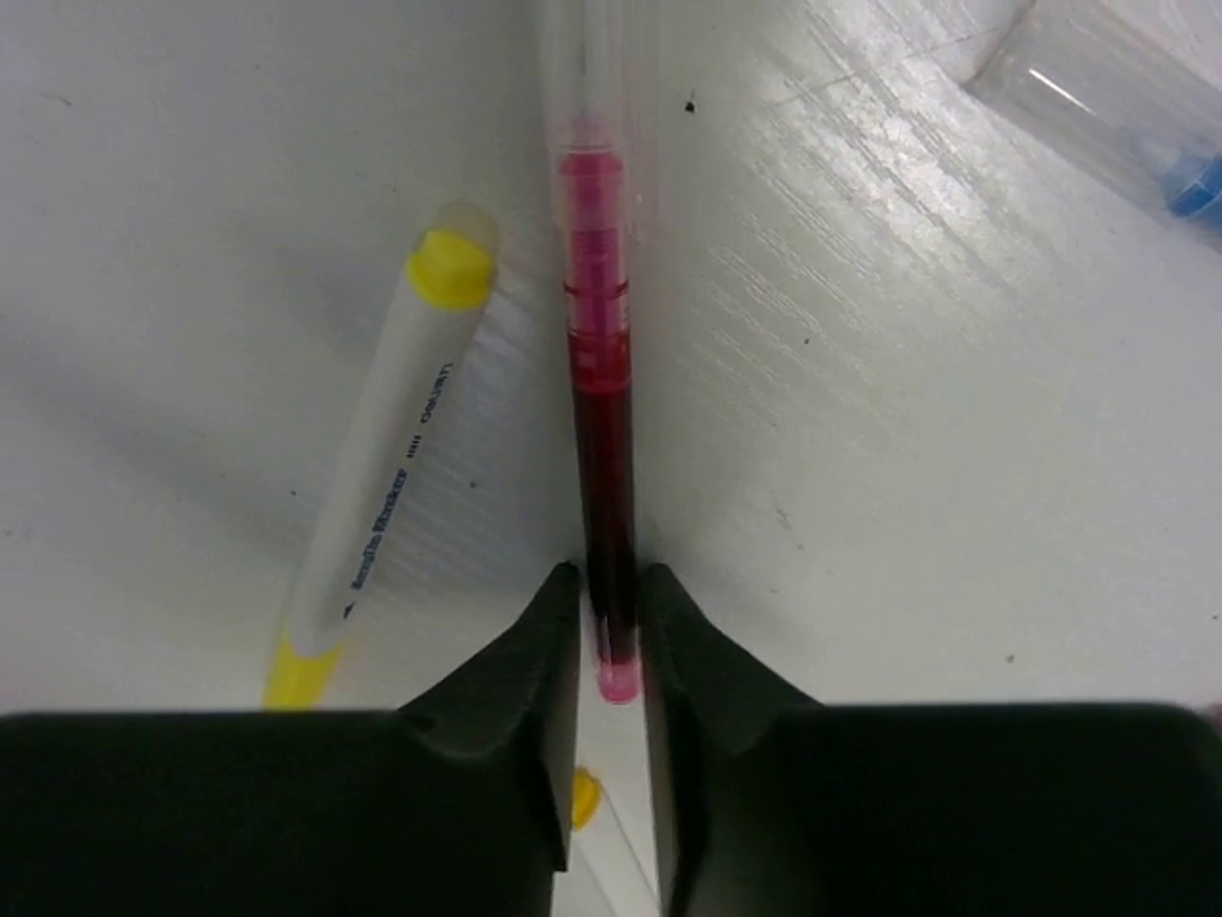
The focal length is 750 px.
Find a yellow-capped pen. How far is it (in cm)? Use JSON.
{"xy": [443, 291], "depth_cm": 11.1}
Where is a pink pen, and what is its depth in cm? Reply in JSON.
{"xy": [587, 37], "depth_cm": 9.6}
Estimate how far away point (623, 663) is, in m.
0.156
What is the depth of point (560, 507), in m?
0.140
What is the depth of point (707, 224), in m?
0.109
